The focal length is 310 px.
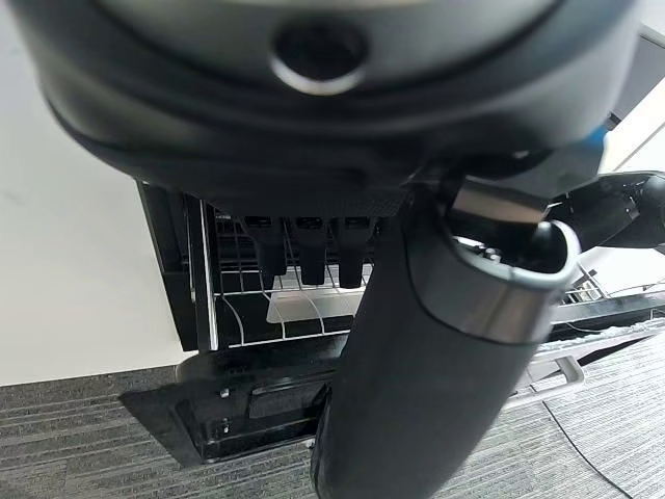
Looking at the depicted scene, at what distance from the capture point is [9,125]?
0.878 feet

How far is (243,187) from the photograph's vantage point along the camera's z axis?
7.2cm

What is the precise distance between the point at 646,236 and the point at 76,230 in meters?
0.603

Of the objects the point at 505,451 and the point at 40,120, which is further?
the point at 505,451

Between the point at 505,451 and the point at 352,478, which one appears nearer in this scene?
the point at 352,478

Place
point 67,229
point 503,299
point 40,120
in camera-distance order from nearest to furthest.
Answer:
point 503,299 → point 40,120 → point 67,229

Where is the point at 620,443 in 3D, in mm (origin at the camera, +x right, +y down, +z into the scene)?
(762, 506, 872)

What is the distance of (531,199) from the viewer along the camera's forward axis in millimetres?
64

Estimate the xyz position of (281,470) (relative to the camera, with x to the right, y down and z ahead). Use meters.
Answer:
(-0.127, 0.400, 0.607)

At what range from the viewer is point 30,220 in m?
0.352

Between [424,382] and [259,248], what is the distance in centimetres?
7.4

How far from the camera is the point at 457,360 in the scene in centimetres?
6.9

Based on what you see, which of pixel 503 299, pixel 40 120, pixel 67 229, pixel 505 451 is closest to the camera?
pixel 503 299

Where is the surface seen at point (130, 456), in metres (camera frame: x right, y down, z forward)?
(-0.383, 0.344, 0.557)

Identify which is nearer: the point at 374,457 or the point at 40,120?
the point at 374,457

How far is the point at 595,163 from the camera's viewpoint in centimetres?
6.1

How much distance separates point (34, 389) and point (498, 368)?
2.696ft

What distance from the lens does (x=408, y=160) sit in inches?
2.49

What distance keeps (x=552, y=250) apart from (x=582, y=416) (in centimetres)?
112.0

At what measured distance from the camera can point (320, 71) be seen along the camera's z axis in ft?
0.166

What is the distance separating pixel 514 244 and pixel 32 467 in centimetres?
78.8

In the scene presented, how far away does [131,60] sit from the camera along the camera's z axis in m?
0.049

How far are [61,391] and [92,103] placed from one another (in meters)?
0.772
